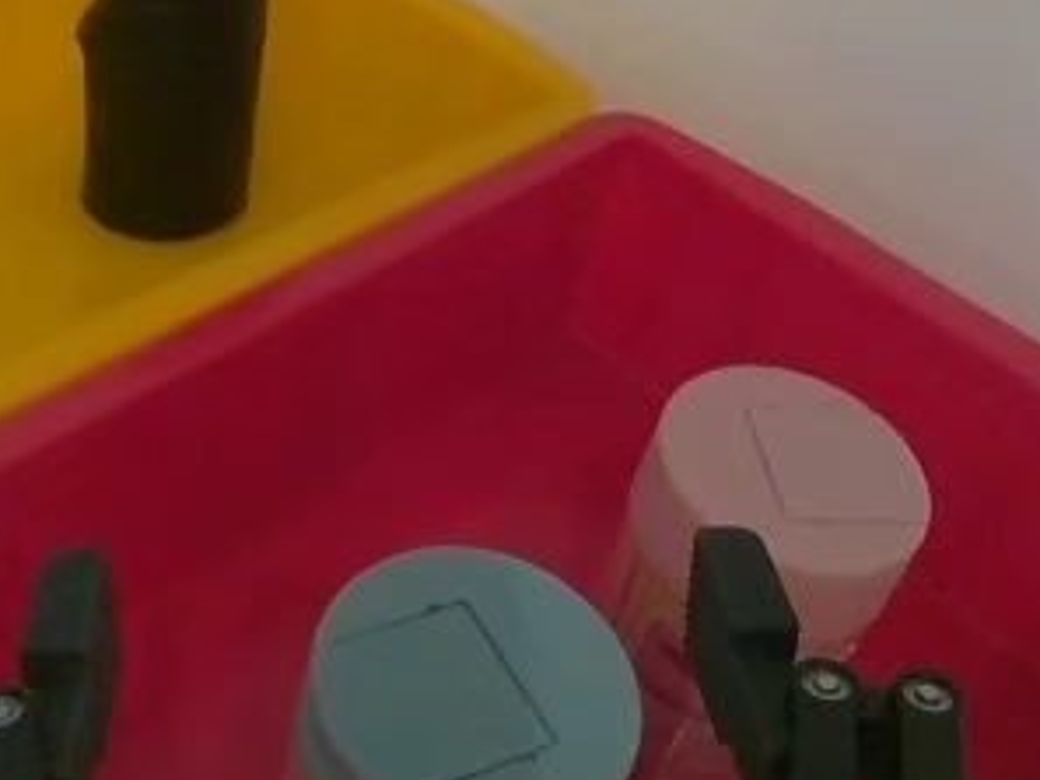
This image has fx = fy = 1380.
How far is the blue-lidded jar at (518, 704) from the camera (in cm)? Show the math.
Real span ≈ 4.4 cm
Opposite edges: (302, 704), (642, 704)
Span in pixels = 642 - 302 = 340 px
Distance from the camera = focal length * real span / span in pixels = 1380 * 4.4 / 340 = 17.9 cm
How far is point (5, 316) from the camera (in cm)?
34.0
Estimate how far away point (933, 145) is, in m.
0.33
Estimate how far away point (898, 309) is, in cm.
28.5
